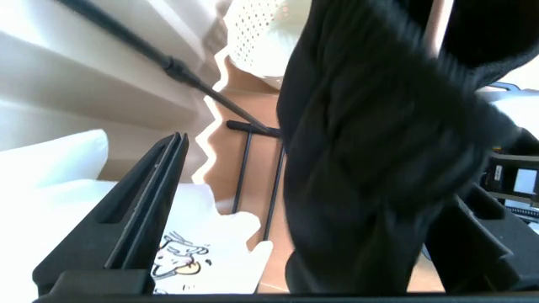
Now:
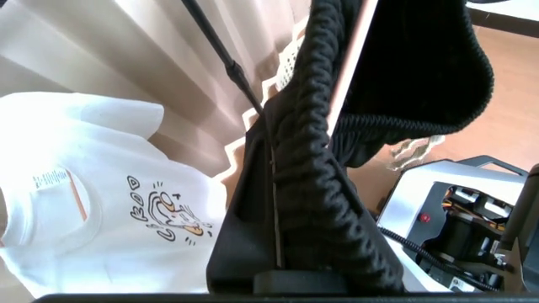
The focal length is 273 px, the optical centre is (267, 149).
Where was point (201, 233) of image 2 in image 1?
[198, 270]
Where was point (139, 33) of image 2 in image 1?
[33, 48]
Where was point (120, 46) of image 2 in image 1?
[15, 72]
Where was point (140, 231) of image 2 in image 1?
out of view
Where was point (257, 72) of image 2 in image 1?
[206, 46]
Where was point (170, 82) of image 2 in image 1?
[105, 95]
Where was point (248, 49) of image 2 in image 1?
[188, 23]
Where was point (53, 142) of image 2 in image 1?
out of view
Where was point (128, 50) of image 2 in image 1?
[29, 74]
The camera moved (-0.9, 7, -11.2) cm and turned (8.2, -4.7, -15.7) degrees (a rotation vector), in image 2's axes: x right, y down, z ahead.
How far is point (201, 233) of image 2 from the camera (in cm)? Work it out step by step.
In image 1: (198, 270)
Lens distortion: small
With the camera's turn undone = (198, 270) rotated by (-8.2, 4.7, 15.7) degrees = (180, 294)
Parallax in y = 294 - 233 = 61 px
Pixels from centre = 294 - 149 = 145 px
Depth = (focal length * move down - pixels from centre * move ahead) / parallax = (273 * 7 - 145 * (-11.2)) / 61 = (1911 - (-1624)) / 61 = 3535 / 61 = 58.0 cm
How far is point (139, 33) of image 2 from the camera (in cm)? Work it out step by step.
In image 1: (33, 48)
Lens distortion: small
With the camera's turn undone = (33, 48) rotated by (-8.2, 4.7, 15.7) degrees = (106, 45)
Parallax in x = 106 - 139 = -33 px
Pixels from centre = 106 - 267 = -161 px
Depth = (focal length * move right - pixels from centre * move ahead) / parallax = (273 * (-0.9) - (-161) * (-11.2)) / (-33) = (-245.7 - 1803.2) / (-33) = -2048.9 / (-33) = 62.1 cm
